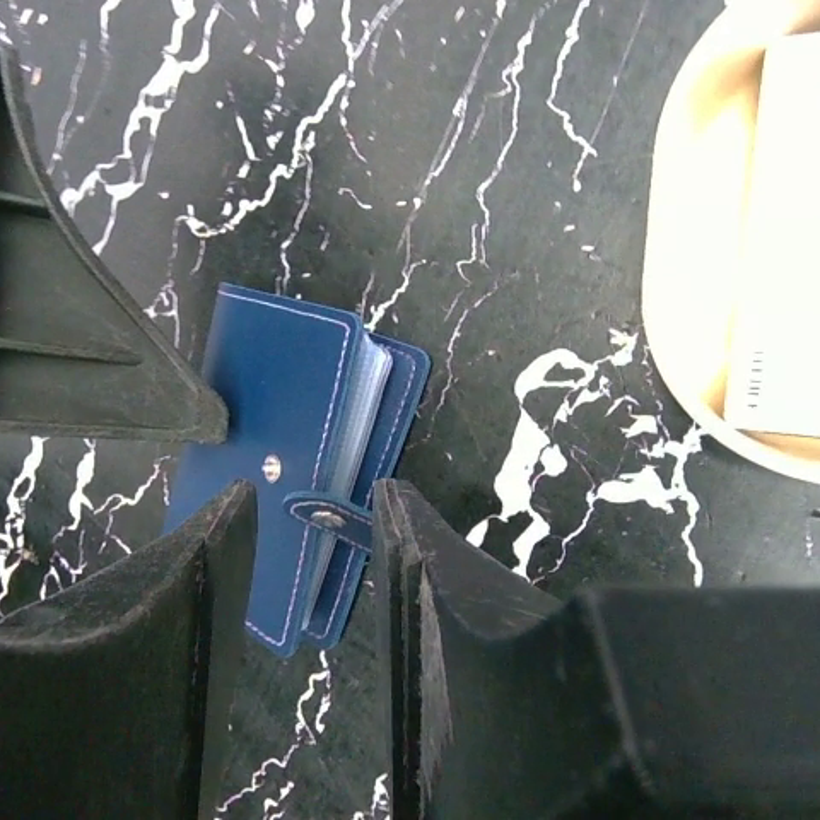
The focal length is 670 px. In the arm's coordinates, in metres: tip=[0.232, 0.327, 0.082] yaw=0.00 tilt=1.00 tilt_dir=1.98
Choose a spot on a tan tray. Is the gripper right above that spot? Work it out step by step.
Tan tray: at (708, 120)
Spot straight below the gripper: (432, 472)
Offset right in the picture ≈ 0.077 m
Offset up in the picture ≈ 0.084 m
Picture right, in the arm's axes = (cos(yaw), sin(yaw)) = (cos(0.00), sin(0.00)) = (1.000, 0.000)
Picture up, in the arm's axes = (-sin(yaw), cos(yaw)) = (0.000, 1.000)
Move = offset right · picture right + offset up · picture up = 0.077 · (1.000, 0.000) + 0.084 · (0.000, 1.000) = (0.077, 0.084) m
New position = tip + move = (0.232, 0.327) + (0.077, 0.084) = (0.309, 0.411) m
Distance to move = √(0.077² + 0.084²) = 0.114 m
Lined up (within 0.02 m)? 0.114 ≥ 0.02, so no
